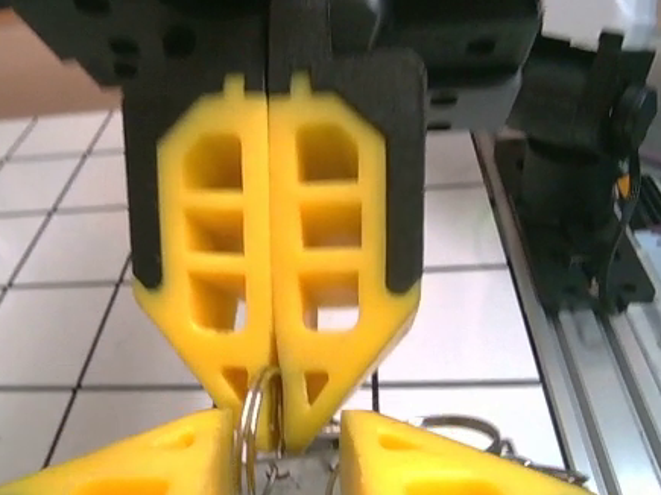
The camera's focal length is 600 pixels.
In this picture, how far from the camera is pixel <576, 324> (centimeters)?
The camera is 40.4 centimeters from pixel <576, 324>.
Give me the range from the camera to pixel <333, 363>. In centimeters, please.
Somewhere near 10.3 centimeters.
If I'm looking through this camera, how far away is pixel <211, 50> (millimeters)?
Approximately 102 millimeters.
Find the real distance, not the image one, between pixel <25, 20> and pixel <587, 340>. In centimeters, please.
The distance is about 37.4 centimeters.
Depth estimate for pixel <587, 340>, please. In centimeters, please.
It's 39.4 centimeters away.
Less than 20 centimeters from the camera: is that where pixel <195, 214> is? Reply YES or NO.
YES
